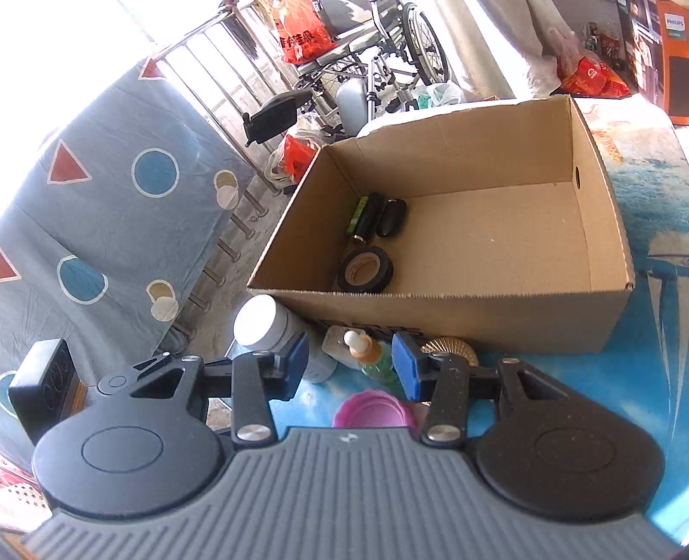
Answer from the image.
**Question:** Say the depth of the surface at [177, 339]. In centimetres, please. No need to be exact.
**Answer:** 133

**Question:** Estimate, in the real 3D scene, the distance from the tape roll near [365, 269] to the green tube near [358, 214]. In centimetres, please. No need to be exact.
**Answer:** 10

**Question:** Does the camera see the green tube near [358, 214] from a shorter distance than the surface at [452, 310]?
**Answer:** no

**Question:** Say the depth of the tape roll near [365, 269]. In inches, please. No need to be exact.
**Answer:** 17

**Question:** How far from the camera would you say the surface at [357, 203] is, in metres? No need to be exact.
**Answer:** 0.50

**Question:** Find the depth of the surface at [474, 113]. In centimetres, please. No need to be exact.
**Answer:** 32

